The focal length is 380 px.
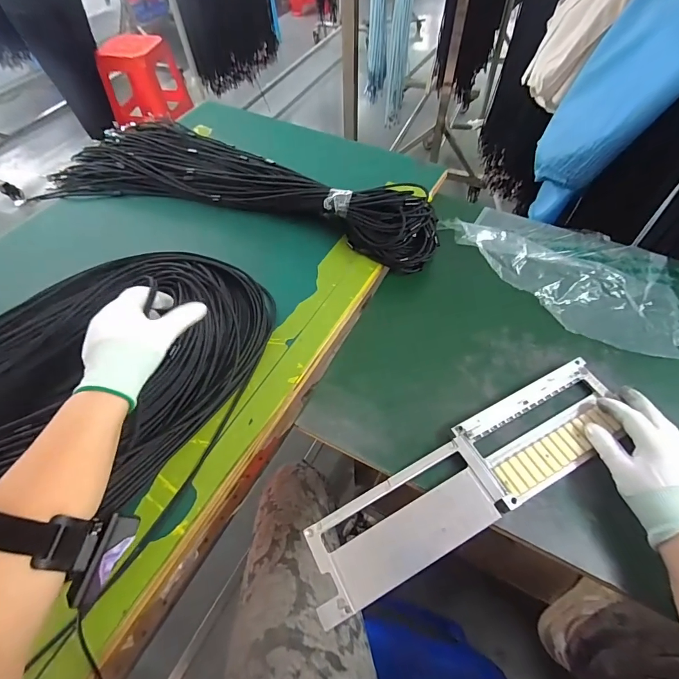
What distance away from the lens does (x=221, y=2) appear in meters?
1.815

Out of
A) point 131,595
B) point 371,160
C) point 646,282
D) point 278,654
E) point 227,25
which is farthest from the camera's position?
point 227,25

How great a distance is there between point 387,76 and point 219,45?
103.2 centimetres

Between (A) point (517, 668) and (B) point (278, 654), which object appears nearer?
(B) point (278, 654)

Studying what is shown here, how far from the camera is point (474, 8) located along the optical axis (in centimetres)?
179.3

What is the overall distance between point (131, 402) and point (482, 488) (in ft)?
1.183

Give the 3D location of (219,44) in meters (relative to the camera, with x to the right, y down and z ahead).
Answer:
(-0.602, -1.483, 1.916)

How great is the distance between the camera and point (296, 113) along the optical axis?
2433 millimetres

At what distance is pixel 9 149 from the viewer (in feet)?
6.834

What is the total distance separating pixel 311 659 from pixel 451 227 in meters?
0.622

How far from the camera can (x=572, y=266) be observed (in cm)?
54.3

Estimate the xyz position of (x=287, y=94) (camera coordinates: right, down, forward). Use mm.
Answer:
(-333, -1561, 2423)

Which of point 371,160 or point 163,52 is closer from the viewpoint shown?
point 371,160

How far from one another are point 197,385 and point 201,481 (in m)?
0.107

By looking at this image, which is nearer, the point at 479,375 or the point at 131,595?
the point at 131,595

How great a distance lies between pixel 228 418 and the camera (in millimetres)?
451

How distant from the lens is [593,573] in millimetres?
370

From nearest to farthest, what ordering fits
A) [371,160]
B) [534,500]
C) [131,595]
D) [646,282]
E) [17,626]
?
[17,626]
[131,595]
[534,500]
[646,282]
[371,160]

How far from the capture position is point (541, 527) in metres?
0.394

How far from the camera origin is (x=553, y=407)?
1.514 feet

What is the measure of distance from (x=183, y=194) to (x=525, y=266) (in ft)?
1.886

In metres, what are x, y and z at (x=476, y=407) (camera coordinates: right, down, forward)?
(0.164, 0.081, 0.455)

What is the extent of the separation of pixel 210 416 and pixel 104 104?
2364 millimetres
